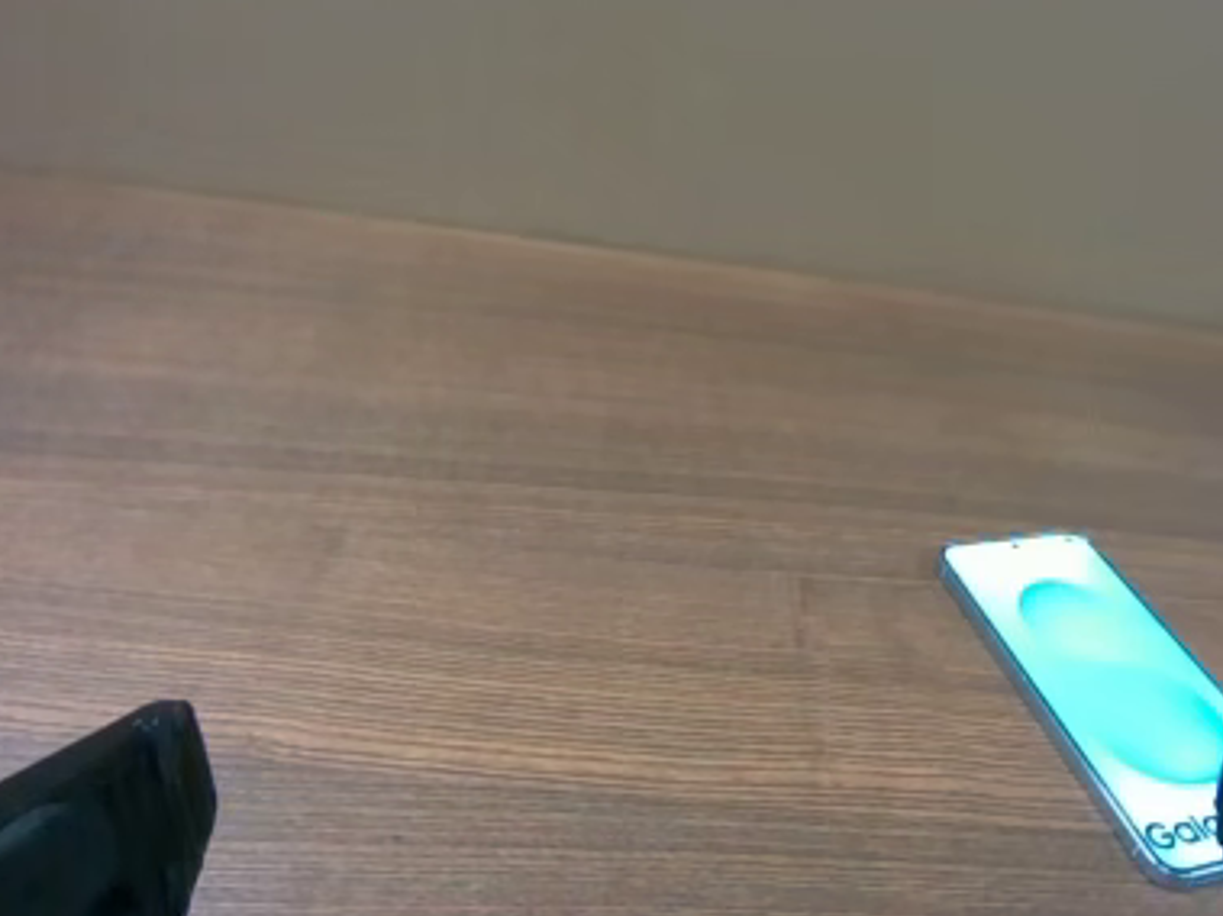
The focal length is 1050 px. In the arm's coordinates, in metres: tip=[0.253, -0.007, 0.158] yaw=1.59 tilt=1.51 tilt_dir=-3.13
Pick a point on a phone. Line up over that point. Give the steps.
Phone: at (1095, 691)
Spot straight below the gripper: below the image
Error right in the image ~ 0.154 m
Error up in the image ~ 0.187 m
Image right, in the arm's axes = (cos(yaw), sin(yaw)) = (cos(1.59), sin(1.59)) = (-0.019, 1.000)
Image up, in the arm's axes = (-sin(yaw), cos(yaw)) = (-1.000, -0.019)
Move = error right * image right + error up * image up = 0.154 * (-0.019, 1.000) + 0.187 * (-1.000, -0.019) = (-0.190, 0.150) m
Goal = tip + move = (0.253, -0.007) + (-0.190, 0.150) = (0.063, 0.143) m
Length of the move = sqrt((-0.190)**2 + 0.150**2) = 0.242 m
Already lined up (within 0.02 m)? 0.242 >= 0.02, so no
